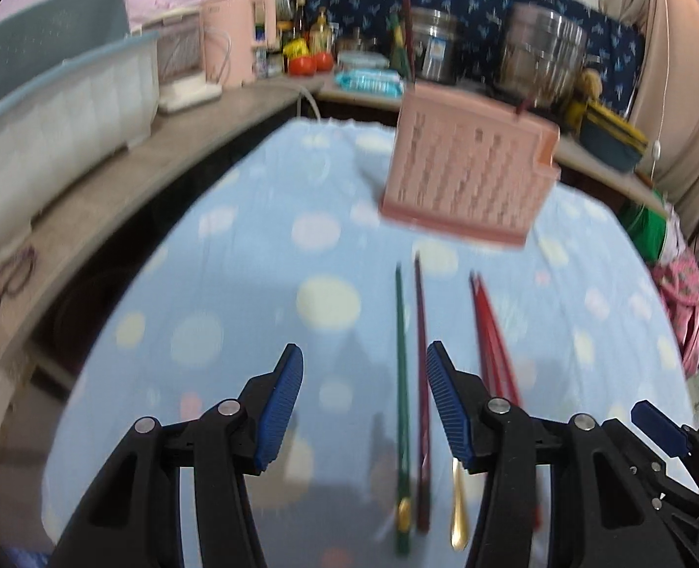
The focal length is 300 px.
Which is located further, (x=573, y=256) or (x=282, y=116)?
(x=282, y=116)

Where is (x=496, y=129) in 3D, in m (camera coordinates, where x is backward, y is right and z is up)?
(-0.226, 0.134, 0.140)

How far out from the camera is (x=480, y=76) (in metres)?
0.93

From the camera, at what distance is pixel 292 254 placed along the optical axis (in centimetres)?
27.8

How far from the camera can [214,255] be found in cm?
27.0

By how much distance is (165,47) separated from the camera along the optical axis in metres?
0.46

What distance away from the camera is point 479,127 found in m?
0.23

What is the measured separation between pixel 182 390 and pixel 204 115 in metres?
0.47

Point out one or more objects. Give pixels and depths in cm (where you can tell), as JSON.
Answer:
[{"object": "pink appliance", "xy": [236, 40], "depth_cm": 48.2}, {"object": "green chopstick", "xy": [403, 393], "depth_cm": 20.4}, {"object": "maroon chopstick", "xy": [422, 369]}, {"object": "gold spoon", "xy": [459, 516], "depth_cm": 14.5}, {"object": "pink slotted utensil holder", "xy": [471, 167], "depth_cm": 26.0}, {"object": "blue dotted tablecloth", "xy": [216, 295], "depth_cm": 24.2}]

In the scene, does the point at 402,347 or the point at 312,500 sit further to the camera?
the point at 402,347

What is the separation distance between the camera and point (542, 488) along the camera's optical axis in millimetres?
153

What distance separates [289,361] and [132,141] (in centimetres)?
46.3

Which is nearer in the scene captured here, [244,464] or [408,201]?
[244,464]

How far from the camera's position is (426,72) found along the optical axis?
74.8 centimetres

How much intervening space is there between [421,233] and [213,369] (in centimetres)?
24.0

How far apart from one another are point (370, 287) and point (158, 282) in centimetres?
20.0

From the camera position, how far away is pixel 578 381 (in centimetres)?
20.8

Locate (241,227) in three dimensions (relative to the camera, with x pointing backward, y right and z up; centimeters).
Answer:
(-29.6, -11.3, 5.8)
